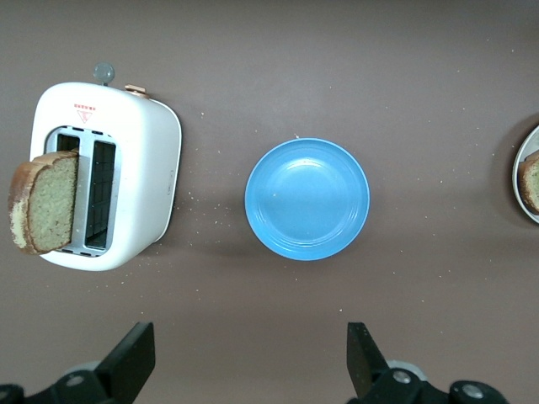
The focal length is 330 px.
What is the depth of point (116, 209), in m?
0.378
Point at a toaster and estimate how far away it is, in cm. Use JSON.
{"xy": [124, 132], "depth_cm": 36.4}
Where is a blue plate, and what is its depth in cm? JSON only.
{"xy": [307, 197], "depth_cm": 53.5}
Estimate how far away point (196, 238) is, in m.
0.553
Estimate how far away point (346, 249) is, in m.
0.559
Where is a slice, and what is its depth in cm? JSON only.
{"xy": [44, 183], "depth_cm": 32.3}
